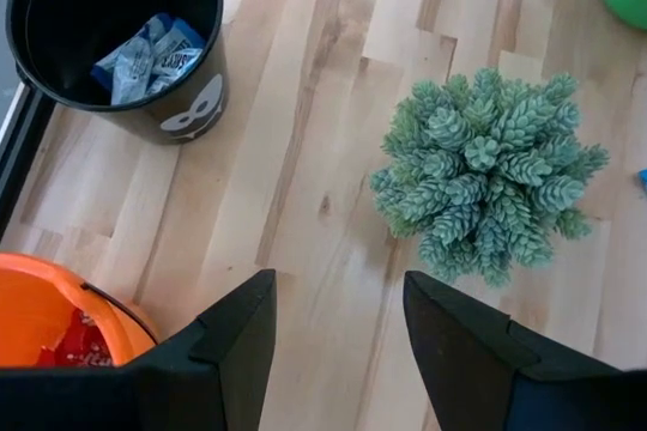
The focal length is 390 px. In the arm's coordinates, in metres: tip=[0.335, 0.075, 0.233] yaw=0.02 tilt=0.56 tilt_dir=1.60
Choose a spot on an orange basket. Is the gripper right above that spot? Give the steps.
Orange basket: at (5, 314)
Where the gripper would land: (321, 297)
Offset right in the image ≈ -0.221 m
Offset up in the image ≈ -0.014 m
Image right, in the arm's axes = (cos(yaw), sin(yaw)) = (cos(0.02), sin(0.02)) = (1.000, 0.020)
Image up, in the arm's axes = (-sin(yaw), cos(yaw)) = (-0.020, 1.000)
Move = offset right · image right + offset up · image up = -0.221 · (1.000, 0.020) + (-0.014) · (-0.020, 1.000) = (-0.221, -0.018) m
Goal = tip + move = (0.335, 0.075) + (-0.221, -0.018) = (0.114, 0.057) m
Distance to move = √((-0.221)² + (-0.018)²) = 0.222 m
Lined up (within 0.02 m)? 0.222 ≥ 0.02, so no
